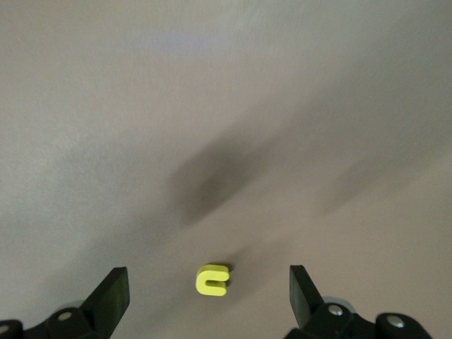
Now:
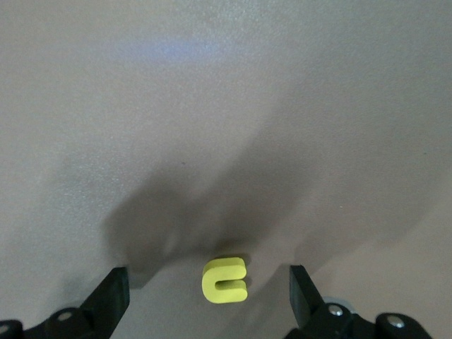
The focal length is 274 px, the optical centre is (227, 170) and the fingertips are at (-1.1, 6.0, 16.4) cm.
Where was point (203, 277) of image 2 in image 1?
[197, 276]
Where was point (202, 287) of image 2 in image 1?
[196, 282]
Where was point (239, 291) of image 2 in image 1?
[220, 289]
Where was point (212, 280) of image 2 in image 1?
[204, 279]
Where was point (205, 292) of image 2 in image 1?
[198, 286]
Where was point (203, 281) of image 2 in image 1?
[197, 279]
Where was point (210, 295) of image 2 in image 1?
[200, 289]
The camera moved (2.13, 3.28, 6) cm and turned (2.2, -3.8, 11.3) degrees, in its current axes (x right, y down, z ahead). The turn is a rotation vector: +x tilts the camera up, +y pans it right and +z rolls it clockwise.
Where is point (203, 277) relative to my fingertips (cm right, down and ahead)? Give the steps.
Match in image 1: (197, 276)
Lens distortion: small
Corrected for the turn = (197, 276) rotated by (-2.2, 3.8, -11.3) degrees = (237, 290)
Shift in x = 237 - 203 = 34 px
Pixels from centre = 237 - 227 = 10 px
Depth = (focal length · move right - pixels from centre · move ahead) / shift = (274 · 2.13 - 10 · 6) / 34 = (583.62 - 60) / 34 = 523.62 / 34 = 15.4 cm
Right of the camera = (x - centre x) · depth / focal length = (203 - 227) · 15.4 / 274 = -1.3 cm
Down from the camera = (y - centre y) · depth / focal length = (277 - 170) · 15.4 / 274 = 6.0 cm
From the fingertips = (right, down, depth) - fingertips = (-1.3, 6.0, 15.4) - (-1.1, 6.0, 16.4) = (-0.2, 0.0, -1.0) cm
Between the fingers? yes
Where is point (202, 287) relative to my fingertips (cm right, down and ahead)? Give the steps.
Match in image 1: (196, 282)
Lens distortion: small
Corrected for the turn = (196, 282) rotated by (-2.2, 3.8, -11.3) degrees = (238, 296)
Shift in x = 238 - 202 = 36 px
Pixels from centre = 238 - 227 = 11 px
Depth = (focal length · move right - pixels from centre · move ahead) / shift = (274 · 2.13 - 11 · 6) / 36 = (583.62 - 66) / 36 = 517.62 / 36 = 14.4 cm
Right of the camera = (x - centre x) · depth / focal length = (202 - 227) · 14.4 / 274 = -1.3 cm
Down from the camera = (y - centre y) · depth / focal length = (287 - 170) · 14.4 / 274 = 6.1 cm
From the fingertips = (right, down, depth) - fingertips = (-1.3, 6.1, 14.4) - (-1.1, 6.0, 16.4) = (-0.2, 0.1, -2.0) cm
Between the fingers? yes
